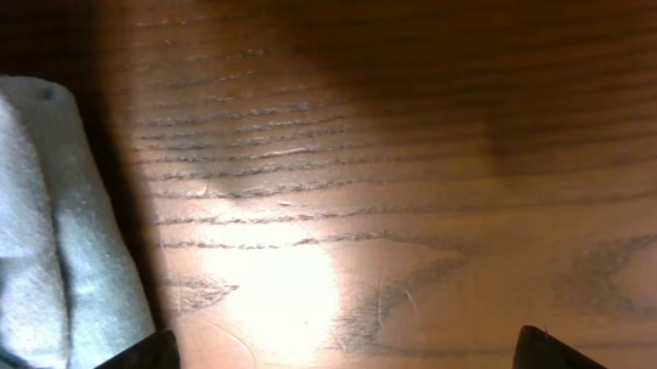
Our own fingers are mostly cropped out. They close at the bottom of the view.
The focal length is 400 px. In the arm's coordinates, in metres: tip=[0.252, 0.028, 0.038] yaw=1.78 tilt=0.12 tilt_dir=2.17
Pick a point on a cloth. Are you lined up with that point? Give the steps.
Cloth: at (54, 311)
Where the gripper would land: (328, 258)
Error right in the image ≈ -0.086 m
Error up in the image ≈ -0.004 m
Image right, in the arm's axes = (cos(yaw), sin(yaw)) = (cos(1.78), sin(1.78)) = (-0.208, 0.978)
Image up, in the arm's axes = (-sin(yaw), cos(yaw)) = (-0.978, -0.208)
Move = error right × image right + error up × image up = -0.086 × (-0.208, 0.978) + (-0.004) × (-0.978, -0.208) = (0.022, -0.083) m
Target = tip + move = (0.252, 0.028) + (0.022, -0.083) = (0.274, -0.055) m
Distance to move = √(0.022² + (-0.083)²) = 0.086 m
Lined up (within 0.02 m)? 0.086 ≥ 0.02, so no
